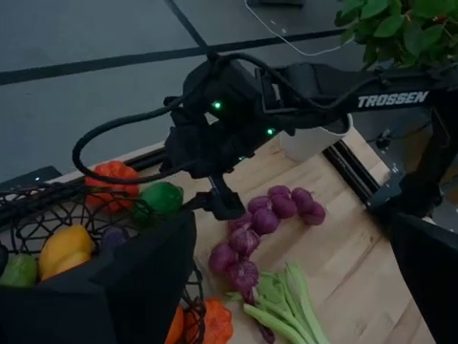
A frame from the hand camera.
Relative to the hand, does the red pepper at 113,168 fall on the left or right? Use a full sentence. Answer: Horizontally, the red pepper at 113,168 is offset from the gripper to the left.
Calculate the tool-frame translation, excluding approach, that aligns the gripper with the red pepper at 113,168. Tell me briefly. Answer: Go 25.2 centimeters to the left and 9.7 centimeters down.
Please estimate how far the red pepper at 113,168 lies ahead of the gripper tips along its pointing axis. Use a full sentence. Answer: To be level with the red pepper at 113,168, the gripper must still advance 35.1 centimeters.
